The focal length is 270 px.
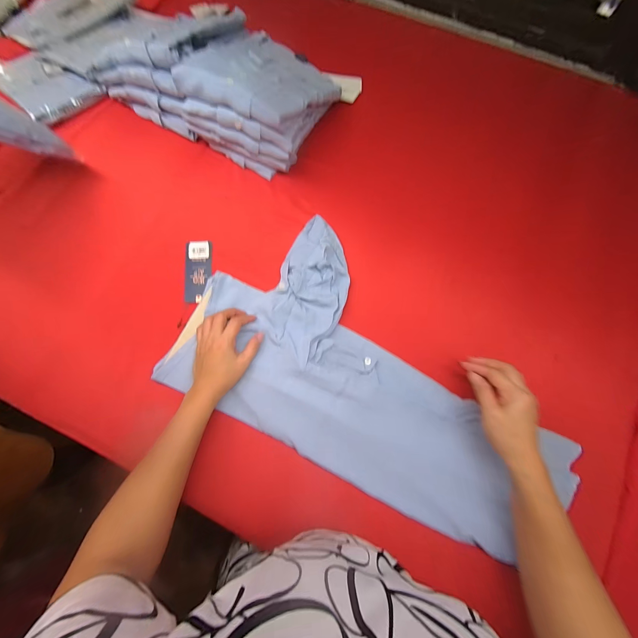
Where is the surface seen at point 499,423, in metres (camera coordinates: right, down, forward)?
(0.217, 0.126, 0.323)

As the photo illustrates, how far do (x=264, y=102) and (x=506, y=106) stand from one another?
0.672 meters

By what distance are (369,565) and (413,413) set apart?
193mm

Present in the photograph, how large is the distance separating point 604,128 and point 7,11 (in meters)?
1.425

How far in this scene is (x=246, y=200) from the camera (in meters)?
0.536

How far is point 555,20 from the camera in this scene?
839 millimetres

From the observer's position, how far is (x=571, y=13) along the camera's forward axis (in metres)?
0.808

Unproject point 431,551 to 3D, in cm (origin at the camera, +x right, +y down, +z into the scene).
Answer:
(16.2, 33.4, 38.6)

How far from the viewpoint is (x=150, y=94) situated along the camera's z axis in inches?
20.75

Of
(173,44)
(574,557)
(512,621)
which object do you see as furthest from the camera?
(173,44)

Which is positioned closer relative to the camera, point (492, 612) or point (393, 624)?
point (393, 624)

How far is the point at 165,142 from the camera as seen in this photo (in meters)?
0.568

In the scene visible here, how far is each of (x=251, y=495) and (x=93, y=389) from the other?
0.985 feet

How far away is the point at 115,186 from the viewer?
21.65 inches

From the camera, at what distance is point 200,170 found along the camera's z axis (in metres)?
0.557

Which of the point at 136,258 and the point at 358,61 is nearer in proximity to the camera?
the point at 136,258

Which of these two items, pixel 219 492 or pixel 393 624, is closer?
pixel 393 624

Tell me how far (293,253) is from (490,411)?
374 mm

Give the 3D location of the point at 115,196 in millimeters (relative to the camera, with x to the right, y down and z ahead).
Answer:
(-412, -248, 542)

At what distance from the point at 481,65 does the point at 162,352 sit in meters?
1.101

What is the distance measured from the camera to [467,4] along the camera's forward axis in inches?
32.98

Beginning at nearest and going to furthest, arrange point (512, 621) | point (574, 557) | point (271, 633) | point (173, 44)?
point (271, 633) → point (574, 557) → point (512, 621) → point (173, 44)

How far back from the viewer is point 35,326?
0.443 meters
